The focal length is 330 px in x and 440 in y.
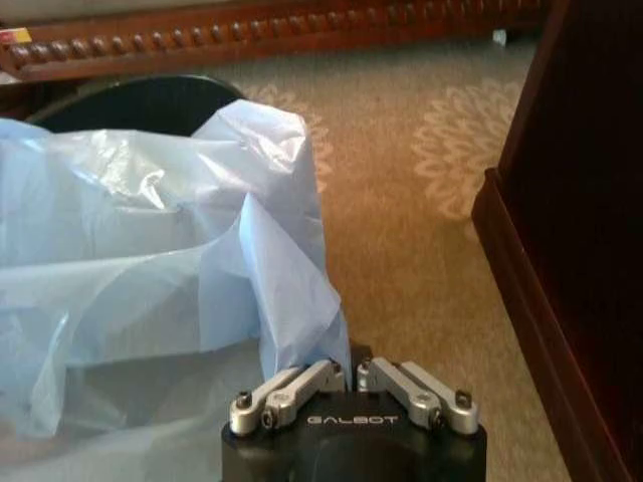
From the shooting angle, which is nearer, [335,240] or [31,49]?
[335,240]

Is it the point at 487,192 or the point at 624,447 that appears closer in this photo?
the point at 624,447

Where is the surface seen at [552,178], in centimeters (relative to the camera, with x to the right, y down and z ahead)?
(25.8, -5.8, 36.9)

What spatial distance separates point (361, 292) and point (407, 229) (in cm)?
11.8

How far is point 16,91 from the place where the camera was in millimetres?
723

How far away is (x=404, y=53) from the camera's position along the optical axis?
0.80 m

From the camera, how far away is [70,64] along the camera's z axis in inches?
25.81

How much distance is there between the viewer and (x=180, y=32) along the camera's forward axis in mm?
642

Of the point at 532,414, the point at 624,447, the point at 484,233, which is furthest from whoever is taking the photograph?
the point at 484,233

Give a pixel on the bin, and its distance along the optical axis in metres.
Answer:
(152, 99), 0.307 metres

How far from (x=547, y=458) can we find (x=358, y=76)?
641 mm

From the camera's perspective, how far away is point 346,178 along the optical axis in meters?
0.59

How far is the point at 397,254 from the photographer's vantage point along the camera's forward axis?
0.50 meters

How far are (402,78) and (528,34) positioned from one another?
1.204 feet

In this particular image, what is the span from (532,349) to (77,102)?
0.51 meters

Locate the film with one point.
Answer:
(152, 250)

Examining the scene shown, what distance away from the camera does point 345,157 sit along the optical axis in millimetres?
618

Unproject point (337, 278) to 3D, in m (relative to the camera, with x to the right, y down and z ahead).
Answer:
(0.018, 0.036, 0.485)

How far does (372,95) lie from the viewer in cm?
71.6
